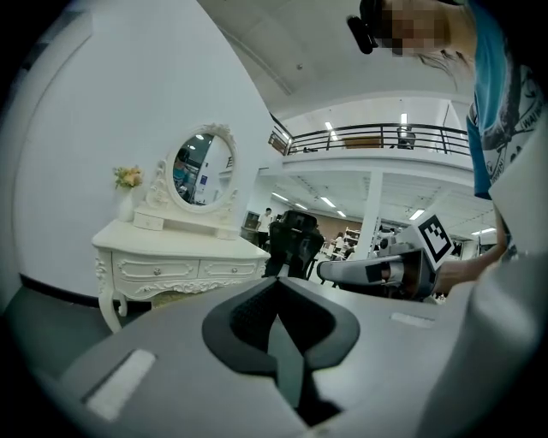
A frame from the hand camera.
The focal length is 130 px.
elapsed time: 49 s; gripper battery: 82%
Give me the direct distance from the point at column 294, row 168 to the point at column 290, row 260. Give it in centimetres. -> roughly 266.8 cm
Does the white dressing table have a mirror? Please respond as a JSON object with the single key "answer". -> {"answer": "yes"}
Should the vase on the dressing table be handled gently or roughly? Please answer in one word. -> Gently
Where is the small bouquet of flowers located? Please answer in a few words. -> In the white vase
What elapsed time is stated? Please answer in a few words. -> 49 s
Tell me the distance from the viewpoint to the table near column 171, row 257. Give it in centimetres. -> roughly 45.7 cm
